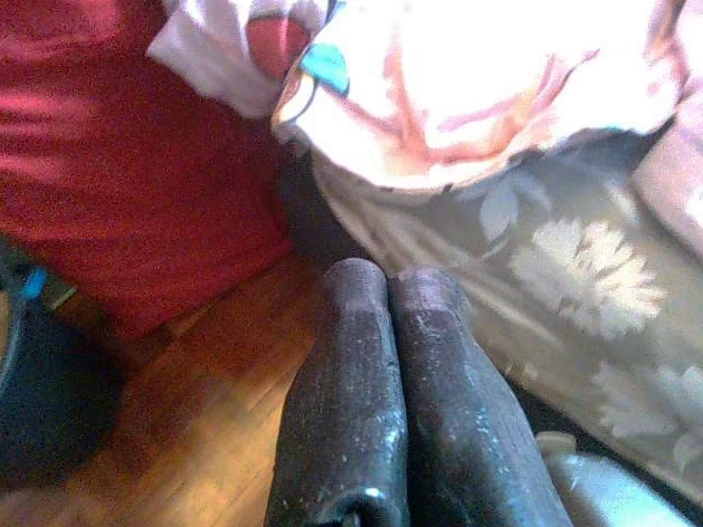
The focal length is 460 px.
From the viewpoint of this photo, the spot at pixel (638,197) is 332 millimetres away.
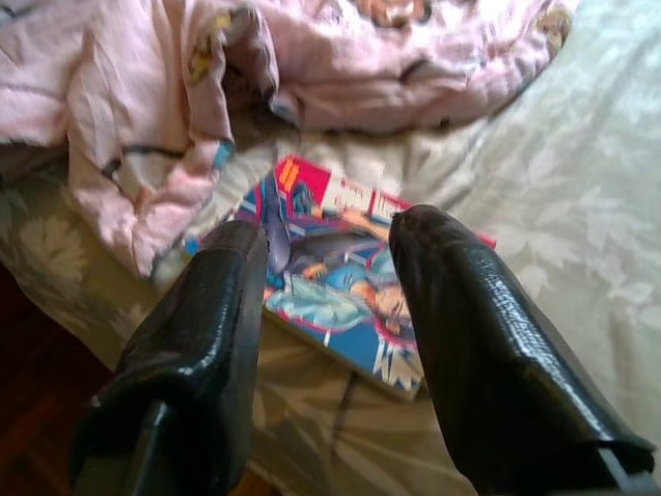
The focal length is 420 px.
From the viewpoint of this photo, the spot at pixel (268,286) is 317 millimetres away.
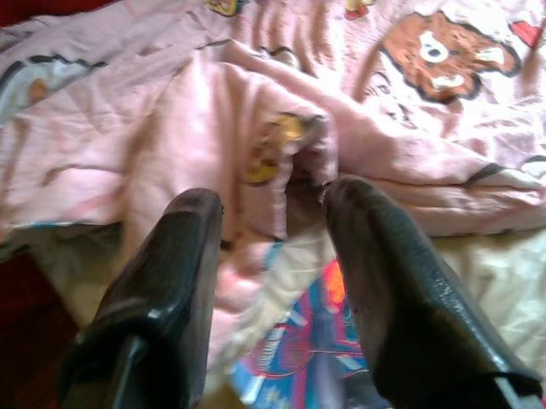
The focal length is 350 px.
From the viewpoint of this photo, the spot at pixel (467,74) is 473 millimetres away.
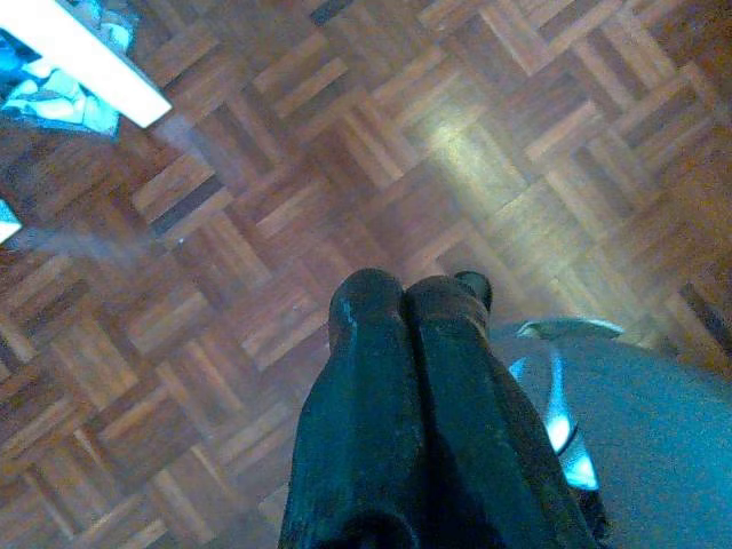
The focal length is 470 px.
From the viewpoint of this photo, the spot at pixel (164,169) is 679 millimetres away.
